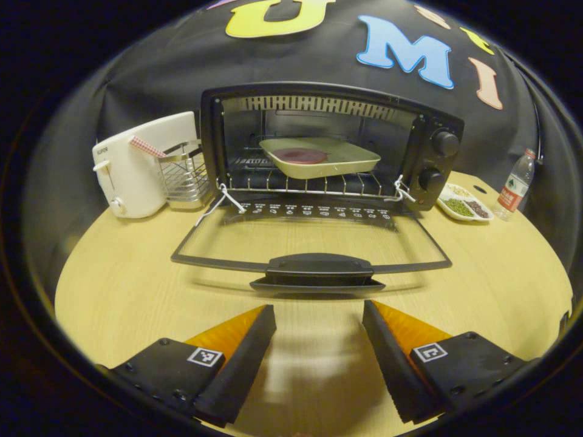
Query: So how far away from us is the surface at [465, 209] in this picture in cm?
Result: 28
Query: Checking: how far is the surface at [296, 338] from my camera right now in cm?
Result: 14
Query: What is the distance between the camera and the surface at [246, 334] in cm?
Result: 10
